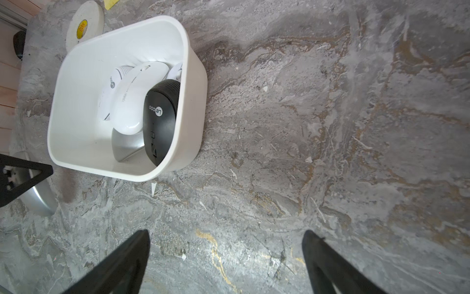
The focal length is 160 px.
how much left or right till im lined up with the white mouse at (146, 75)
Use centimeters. 10.6 cm left.
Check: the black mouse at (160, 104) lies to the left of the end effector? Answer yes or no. Yes.
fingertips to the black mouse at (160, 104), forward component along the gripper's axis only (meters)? Around 0.106 m.
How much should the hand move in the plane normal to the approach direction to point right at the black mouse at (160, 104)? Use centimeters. 6.8 cm left; 4.6 cm up.
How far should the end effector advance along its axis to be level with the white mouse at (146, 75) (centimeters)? Around 16.8 cm.
